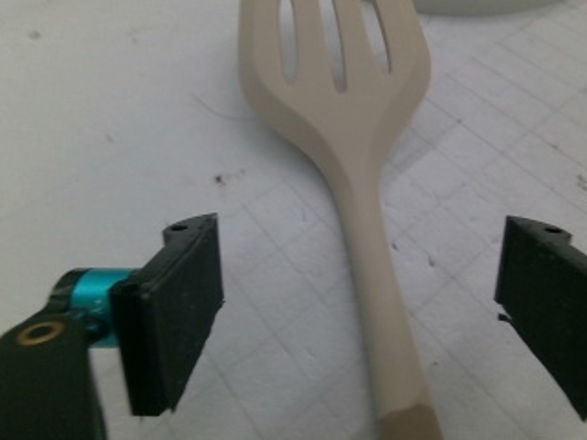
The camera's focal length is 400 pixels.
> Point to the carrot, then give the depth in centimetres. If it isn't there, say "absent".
absent
> Does pixel (501, 297) sit beyond the 4 centimetres mark from the camera?
Yep.
> What is the depth value of the wooden slotted spatula located at (364, 175)? If it isn't there, say "absent".
14.9 centimetres.
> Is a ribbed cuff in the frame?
Nope.
